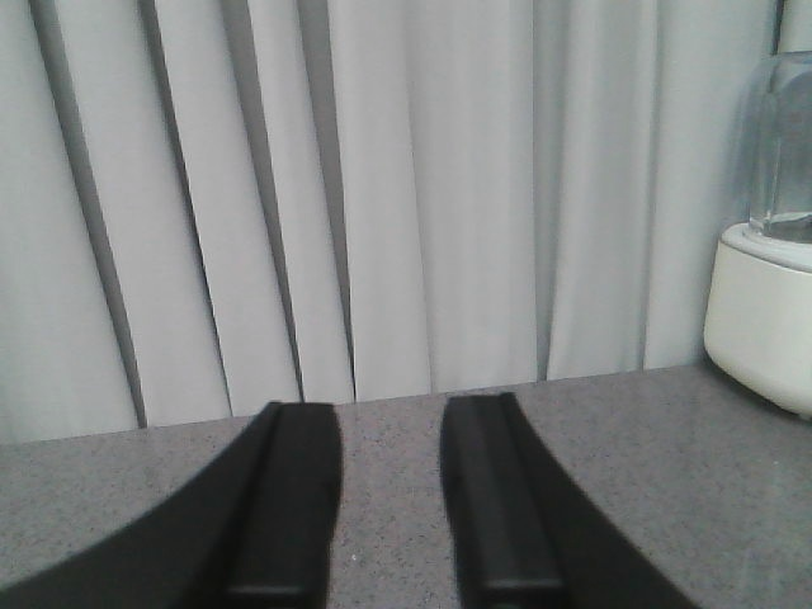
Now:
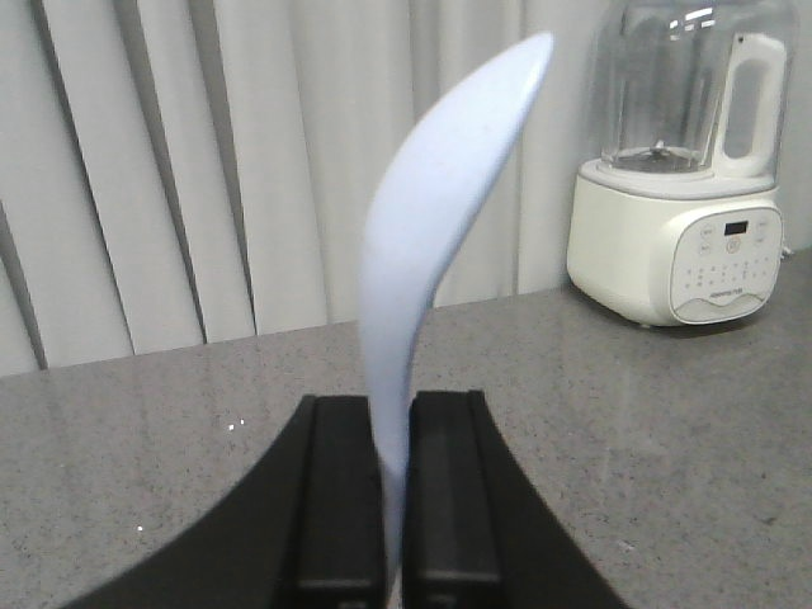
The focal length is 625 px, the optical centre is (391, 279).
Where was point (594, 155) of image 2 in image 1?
[740, 220]
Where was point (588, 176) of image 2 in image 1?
[732, 244]
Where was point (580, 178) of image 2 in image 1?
[722, 244]
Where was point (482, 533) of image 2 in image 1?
on the gripper
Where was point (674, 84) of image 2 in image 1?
out of view
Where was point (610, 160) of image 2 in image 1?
[761, 227]
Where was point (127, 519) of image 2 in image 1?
out of view
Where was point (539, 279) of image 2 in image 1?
[671, 354]
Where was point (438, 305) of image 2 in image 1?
[553, 377]
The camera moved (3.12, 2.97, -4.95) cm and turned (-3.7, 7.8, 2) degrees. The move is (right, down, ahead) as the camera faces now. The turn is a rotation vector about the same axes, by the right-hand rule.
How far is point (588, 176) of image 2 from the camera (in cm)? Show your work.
In image 1: (732, 244)
Lens distortion: small
With the camera's turn undone = (732, 244) rotated by (3.7, -7.8, -2) degrees = (628, 197)
Parallax in x = 628 − 588 = 40 px
Pixels from centre = 628 − 391 = 237 px
Depth = (focal length × move right − pixels from centre × move ahead) ÷ parallax = (625 × 3.12 − 237 × (-4.95)) ÷ 40 = (1950 − (-1173.15)) ÷ 40 = 3123.15 ÷ 40 = 78.1 cm
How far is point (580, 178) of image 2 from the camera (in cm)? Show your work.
In image 1: (722, 244)
Lens distortion: small
With the camera's turn undone = (722, 244) rotated by (3.7, -7.8, -2) degrees = (619, 197)
Parallax in x = 619 − 580 = 39 px
Pixels from centre = 619 − 391 = 228 px
Depth = (focal length × move right − pixels from centre × move ahead) ÷ parallax = (625 × 3.12 − 228 × (-4.95)) ÷ 39 = (1950 − (-1128.6)) ÷ 39 = 3078.6 ÷ 39 = 78.9 cm
